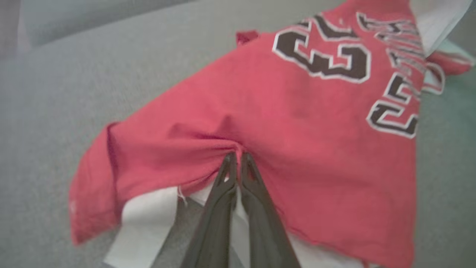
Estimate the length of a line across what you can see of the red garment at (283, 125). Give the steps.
Real size ≈ 20.0 cm
Opposite edges: (132, 115), (414, 134)
Apparent size = √((414 − 132)² + (134 − 115)²) = 283 px
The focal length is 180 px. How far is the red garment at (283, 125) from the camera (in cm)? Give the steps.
Distance from the camera = focal length × real size / apparent size = 180 × 20.0 / 283 = 12.7 cm
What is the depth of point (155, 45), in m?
0.22
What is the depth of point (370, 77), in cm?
13.7
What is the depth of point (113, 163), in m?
0.11
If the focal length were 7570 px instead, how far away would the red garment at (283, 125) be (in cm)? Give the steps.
Distance from the camera = focal length × real size / apparent size = 7570 × 20.0 / 283 = 535.0 cm
